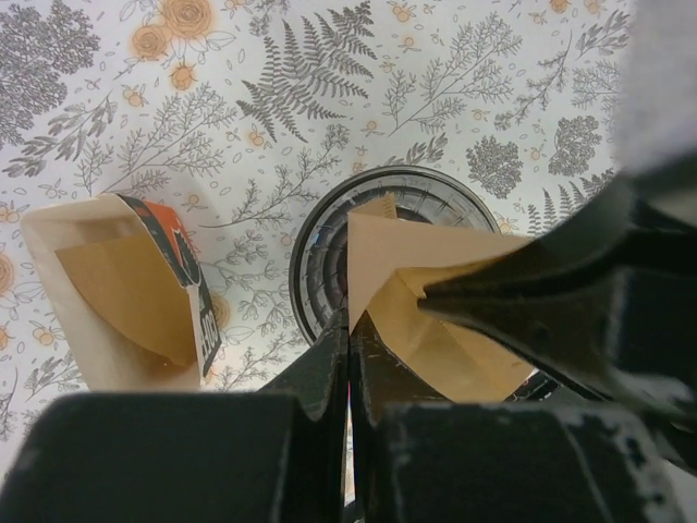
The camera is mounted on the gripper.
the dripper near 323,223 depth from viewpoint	0.195 meters
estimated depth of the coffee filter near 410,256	0.163 meters
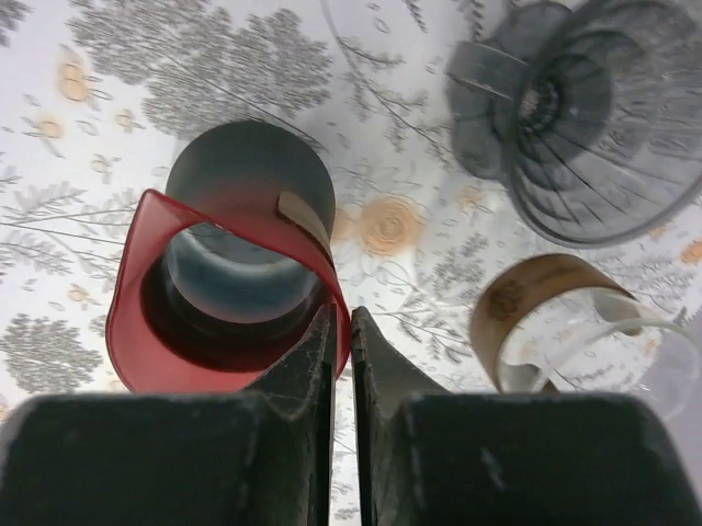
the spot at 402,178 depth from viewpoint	0.251 meters
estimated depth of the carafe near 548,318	0.177 meters
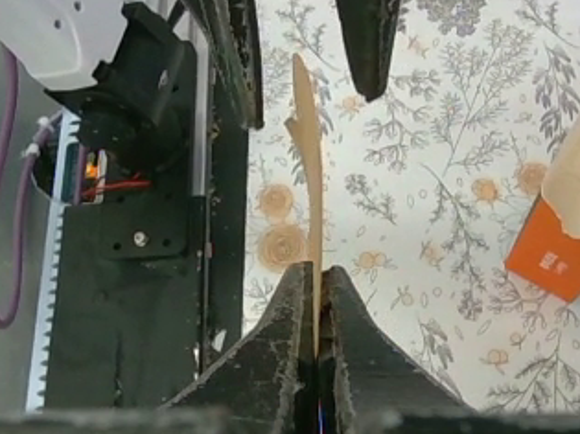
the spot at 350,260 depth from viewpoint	0.545 meters
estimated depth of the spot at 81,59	0.443 meters
